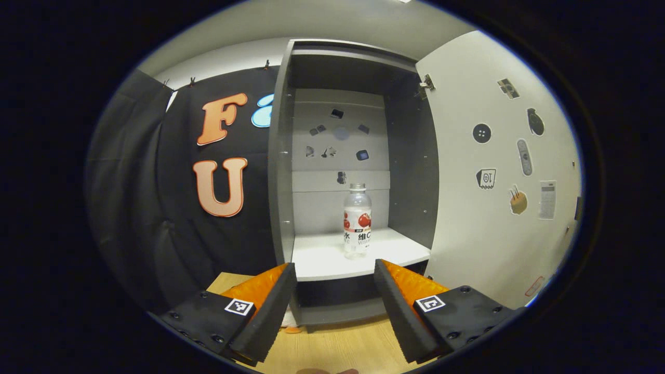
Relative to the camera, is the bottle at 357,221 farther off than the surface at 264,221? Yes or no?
No.

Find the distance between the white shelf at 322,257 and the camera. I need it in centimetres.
~39.0 centimetres.

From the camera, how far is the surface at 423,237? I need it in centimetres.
~41.5 centimetres.

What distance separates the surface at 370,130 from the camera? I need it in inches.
~23.6 inches.

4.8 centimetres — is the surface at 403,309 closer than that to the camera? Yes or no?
No.

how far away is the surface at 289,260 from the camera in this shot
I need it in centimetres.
~32.3 centimetres.

